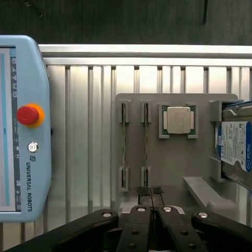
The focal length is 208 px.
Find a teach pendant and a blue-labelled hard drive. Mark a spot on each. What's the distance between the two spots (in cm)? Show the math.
Teach pendant: at (6, 126), depth: about 32.4 cm
Blue-labelled hard drive: at (249, 152), depth: about 23.7 cm
Offset in the image plane: about 34.0 cm
Depth offset = 32.4 - 23.7 = 8.7 cm
Total distance = sqrt(offset in the image plane^2 + depth offset^2) = sqrt(34.0^2 + 8.7^2) = 35.1 cm
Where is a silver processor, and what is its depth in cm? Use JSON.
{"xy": [178, 119], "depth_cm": 33.6}
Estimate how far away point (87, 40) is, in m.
1.190
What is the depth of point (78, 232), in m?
0.084
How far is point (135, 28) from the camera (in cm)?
119.5
